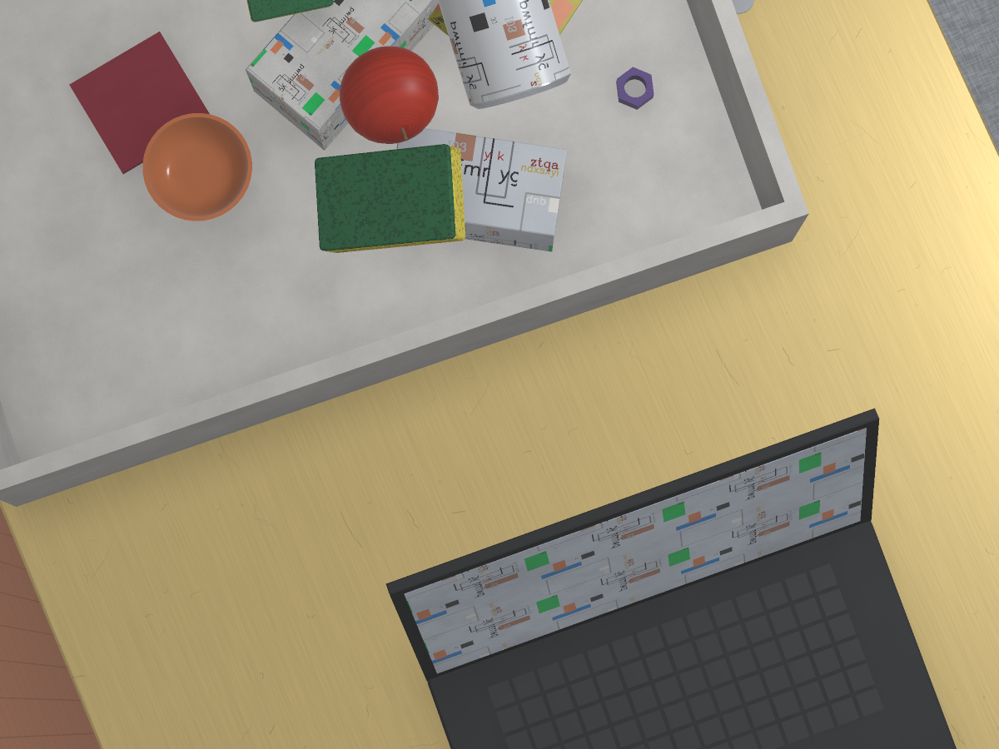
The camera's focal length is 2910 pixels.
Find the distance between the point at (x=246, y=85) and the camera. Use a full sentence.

The point at (x=246, y=85) appears at a camera distance of 215 cm.

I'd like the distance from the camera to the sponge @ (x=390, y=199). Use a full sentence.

In camera coordinates, the sponge @ (x=390, y=199) has a depth of 204 cm.

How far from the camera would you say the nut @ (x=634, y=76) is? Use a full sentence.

The range from the camera to the nut @ (x=634, y=76) is 214 cm.

